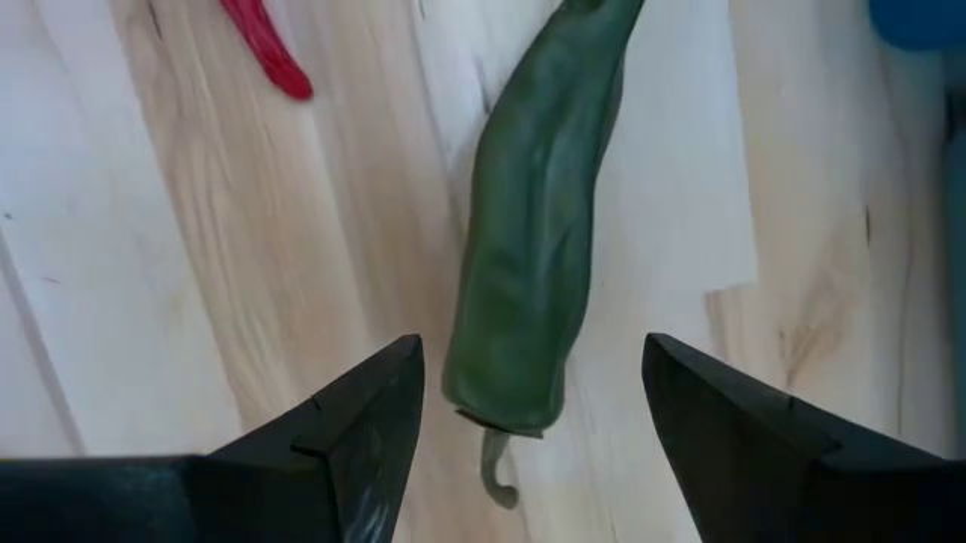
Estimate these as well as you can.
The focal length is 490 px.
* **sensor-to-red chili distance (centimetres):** 13
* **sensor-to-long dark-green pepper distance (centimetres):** 12
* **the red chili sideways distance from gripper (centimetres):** left by 7
